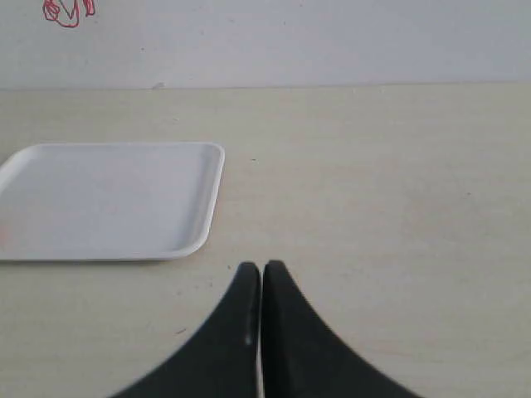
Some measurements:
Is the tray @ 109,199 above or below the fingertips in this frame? Above
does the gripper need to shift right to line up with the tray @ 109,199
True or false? False
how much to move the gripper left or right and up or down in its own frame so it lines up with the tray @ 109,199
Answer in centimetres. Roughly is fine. 16 left, 10 down
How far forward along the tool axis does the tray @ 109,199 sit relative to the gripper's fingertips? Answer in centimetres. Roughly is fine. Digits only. 30
